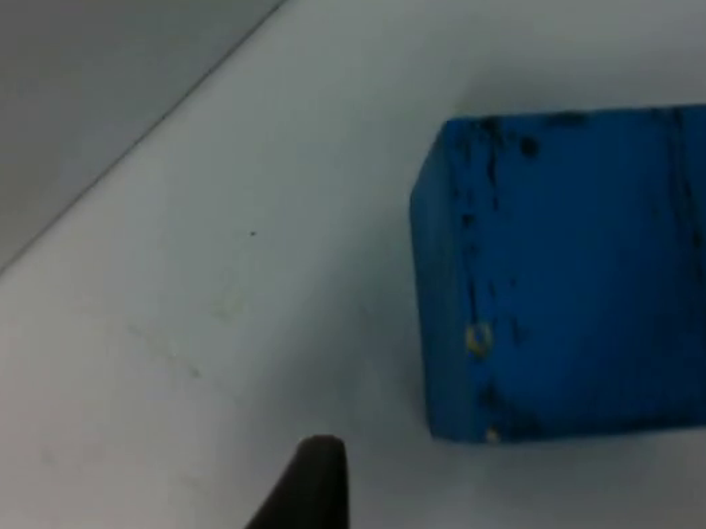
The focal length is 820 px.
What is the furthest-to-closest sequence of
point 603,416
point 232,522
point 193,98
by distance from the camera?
1. point 193,98
2. point 232,522
3. point 603,416

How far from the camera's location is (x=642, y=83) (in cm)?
18.1

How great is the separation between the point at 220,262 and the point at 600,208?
0.081 m

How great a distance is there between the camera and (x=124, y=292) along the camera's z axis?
0.165 meters

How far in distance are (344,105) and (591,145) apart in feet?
0.232

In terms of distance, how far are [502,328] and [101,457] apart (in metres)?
0.086

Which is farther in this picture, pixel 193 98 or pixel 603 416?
pixel 193 98

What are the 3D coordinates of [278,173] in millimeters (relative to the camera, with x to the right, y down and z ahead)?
(-16, -19, 172)

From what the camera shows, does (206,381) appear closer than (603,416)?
No

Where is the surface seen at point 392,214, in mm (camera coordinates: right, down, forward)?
(8, -11, 171)

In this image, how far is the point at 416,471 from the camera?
15.9cm

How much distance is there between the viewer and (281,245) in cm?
16.8

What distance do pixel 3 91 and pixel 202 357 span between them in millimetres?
60

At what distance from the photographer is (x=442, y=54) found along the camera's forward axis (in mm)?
180

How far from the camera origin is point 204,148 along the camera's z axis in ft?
0.566

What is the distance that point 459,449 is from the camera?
0.160 m

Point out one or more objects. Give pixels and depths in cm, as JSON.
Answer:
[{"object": "blue block", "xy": [597, 270], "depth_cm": 11.4}]

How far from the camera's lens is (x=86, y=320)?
0.163 meters
